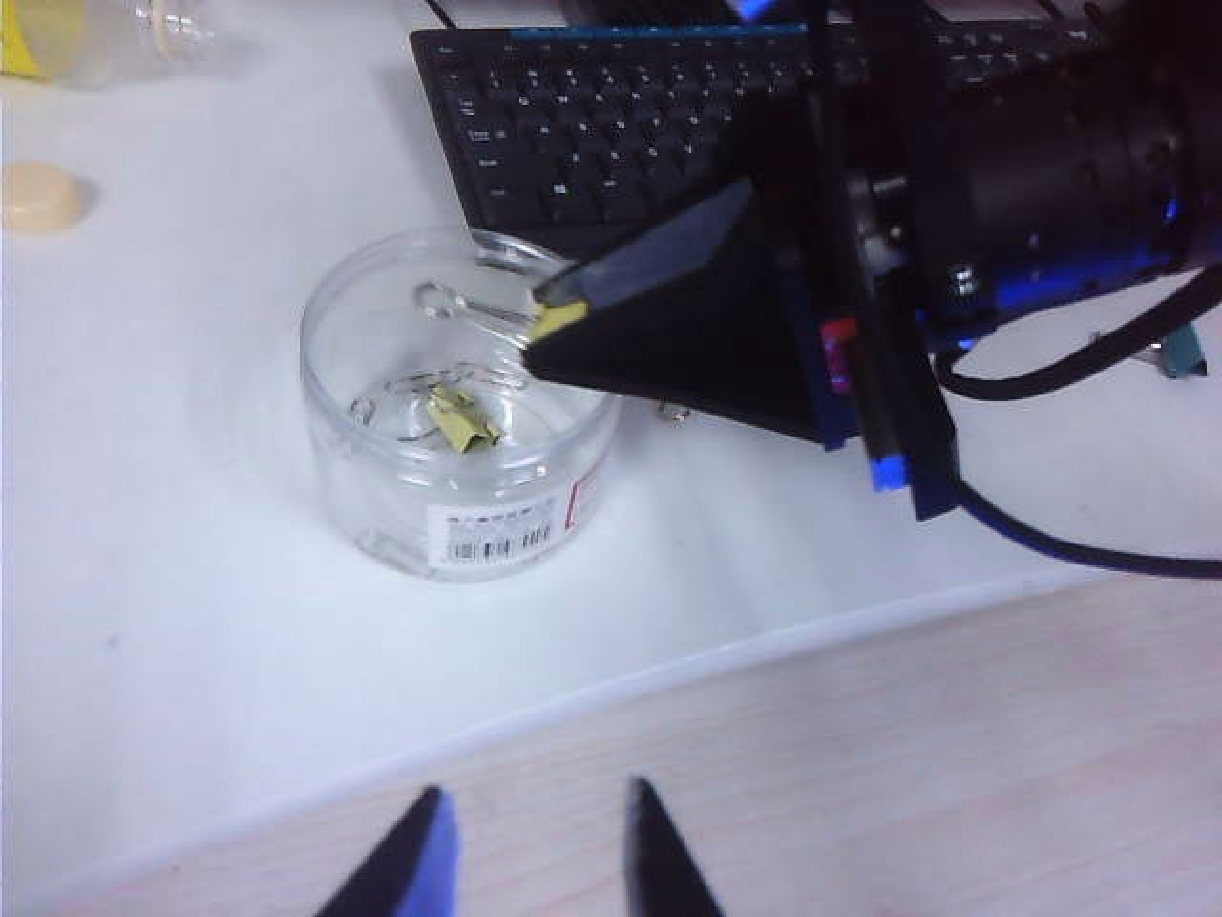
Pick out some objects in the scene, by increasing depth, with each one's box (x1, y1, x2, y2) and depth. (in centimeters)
- clear plastic container: [302, 231, 619, 579], 31.4 cm
- metal paper clip: [412, 281, 535, 350], 31.5 cm
- beige round cap: [2, 162, 84, 233], 34.4 cm
- black keyboard: [411, 21, 1104, 256], 40.2 cm
- metal paper clip: [1090, 325, 1209, 380], 41.1 cm

